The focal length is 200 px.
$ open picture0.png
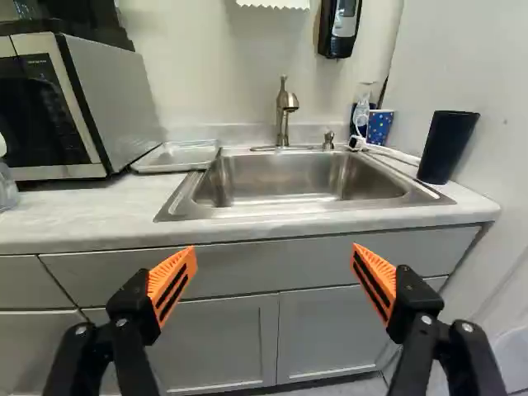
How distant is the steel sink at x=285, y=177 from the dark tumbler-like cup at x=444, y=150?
~0.498 metres

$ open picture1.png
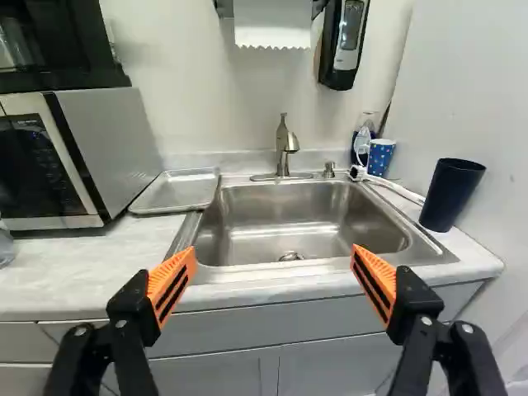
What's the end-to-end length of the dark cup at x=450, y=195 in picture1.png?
~0.183 metres

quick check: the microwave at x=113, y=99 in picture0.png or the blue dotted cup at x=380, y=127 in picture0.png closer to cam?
The microwave

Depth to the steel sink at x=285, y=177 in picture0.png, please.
~0.808 metres

